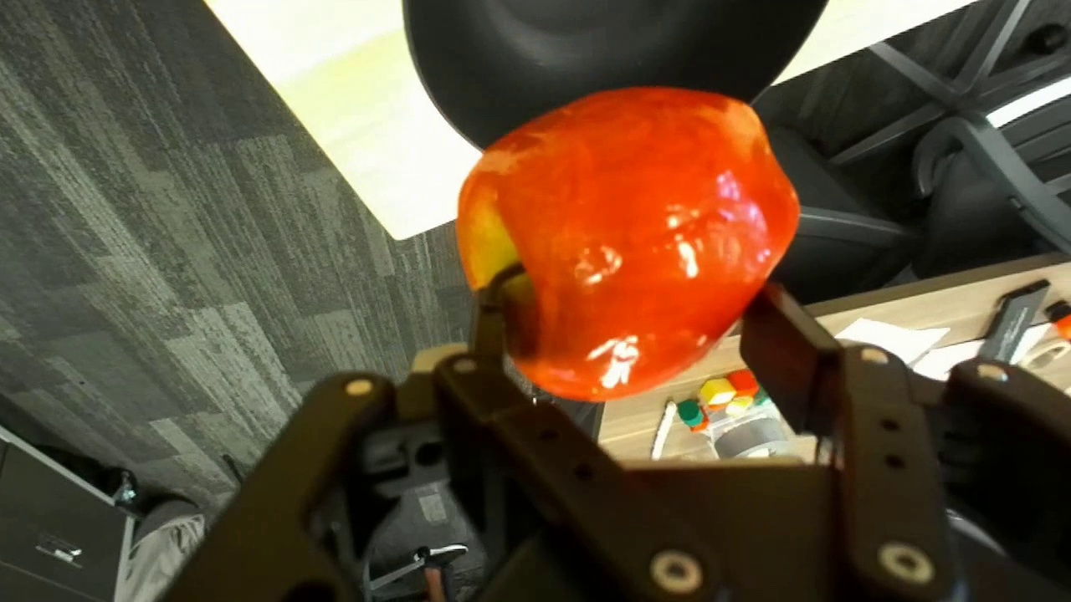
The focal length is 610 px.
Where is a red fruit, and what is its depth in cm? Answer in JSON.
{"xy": [636, 238], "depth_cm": 12.6}
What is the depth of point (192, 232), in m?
1.30
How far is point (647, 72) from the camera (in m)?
0.31
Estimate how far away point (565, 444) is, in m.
0.09
